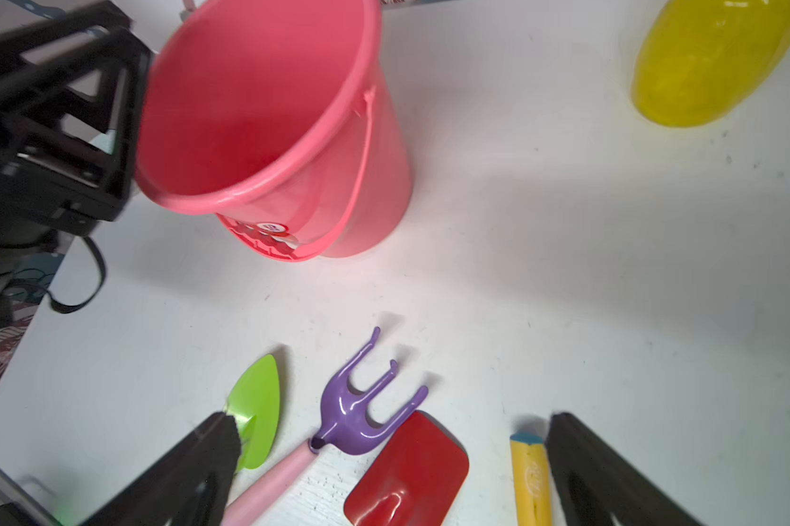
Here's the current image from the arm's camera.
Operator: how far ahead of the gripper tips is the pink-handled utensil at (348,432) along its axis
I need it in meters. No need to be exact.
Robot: 0.12m.
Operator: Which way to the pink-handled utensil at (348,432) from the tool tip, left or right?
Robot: Left.
